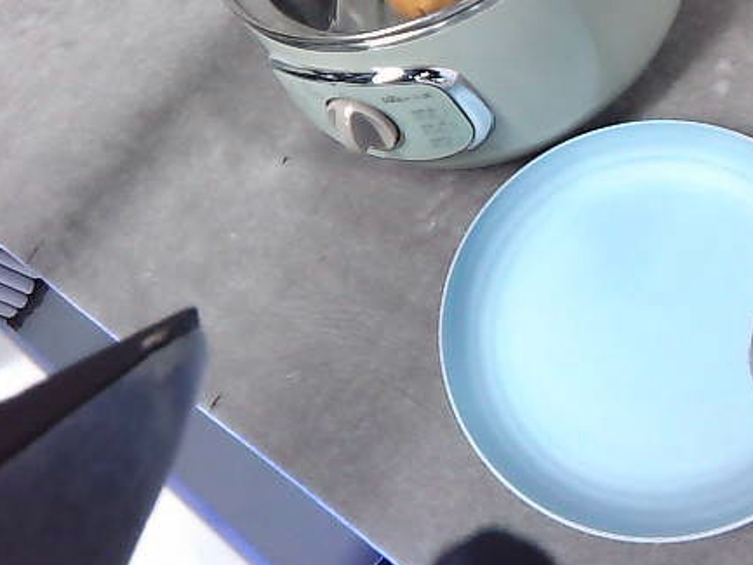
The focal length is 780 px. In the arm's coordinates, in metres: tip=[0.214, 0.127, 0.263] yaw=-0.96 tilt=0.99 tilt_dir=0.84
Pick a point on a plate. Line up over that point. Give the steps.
Plate: pixel (661, 320)
Where the gripper would land: (661, 542)
Gap right in the picture: about 0.011 m
Gap up in the picture: about 0.097 m
Picture right, in the arm's axes = (cos(yaw), sin(yaw)) = (cos(-0.96), sin(-0.96)) = (0.574, -0.819)
Picture up, in the arm's axes = (-sin(yaw), cos(yaw)) = (0.819, 0.574)
Move = gap right * picture right + gap up * picture up = 0.011 * (0.574, -0.819) + 0.097 * (0.819, 0.574) = (0.086, 0.047) m
Target = tip + move = (0.214, 0.127) + (0.086, 0.047) = (0.300, 0.174) m
Distance to move = sqrt(0.086^2 + 0.047^2) = 0.098 m
Lined up before the move (within 0.02 m)? 0.098 >= 0.02, so no
